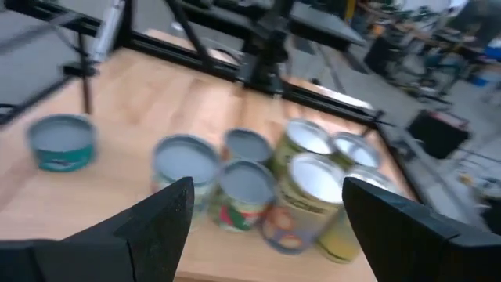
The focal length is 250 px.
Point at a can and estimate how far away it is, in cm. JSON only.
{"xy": [61, 133], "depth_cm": 28.2}
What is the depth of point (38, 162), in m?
0.269
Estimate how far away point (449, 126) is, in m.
2.479
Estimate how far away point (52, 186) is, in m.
0.255
